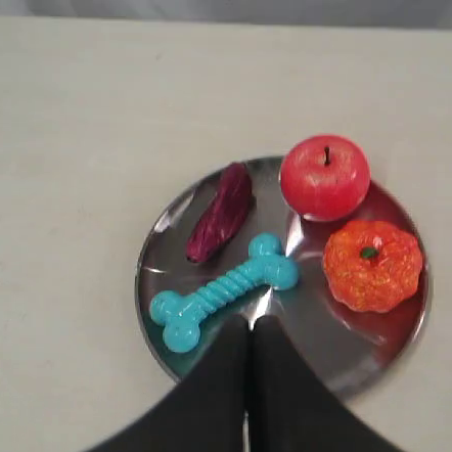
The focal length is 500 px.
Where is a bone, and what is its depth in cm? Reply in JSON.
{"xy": [173, 311], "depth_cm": 43.5}
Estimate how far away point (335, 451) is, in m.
0.064
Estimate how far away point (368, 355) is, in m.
0.411
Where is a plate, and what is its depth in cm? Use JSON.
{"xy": [348, 347], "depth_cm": 41.8}
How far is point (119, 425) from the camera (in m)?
0.421
